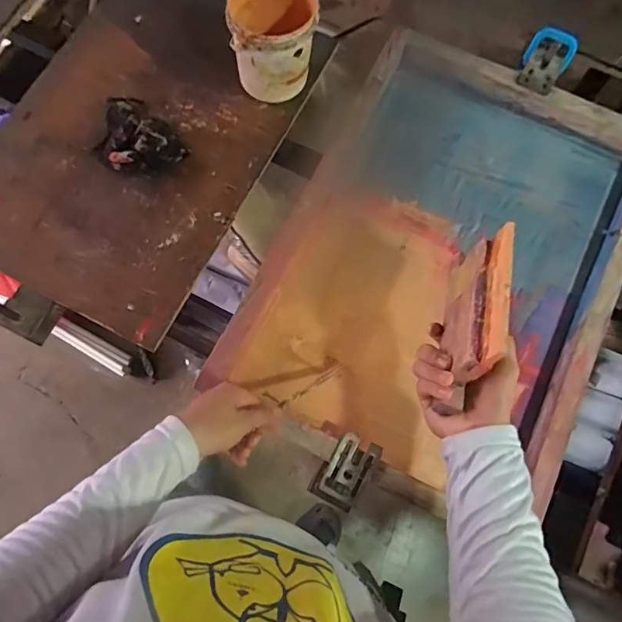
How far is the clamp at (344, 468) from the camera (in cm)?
56.9
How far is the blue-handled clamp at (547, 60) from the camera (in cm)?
73.4
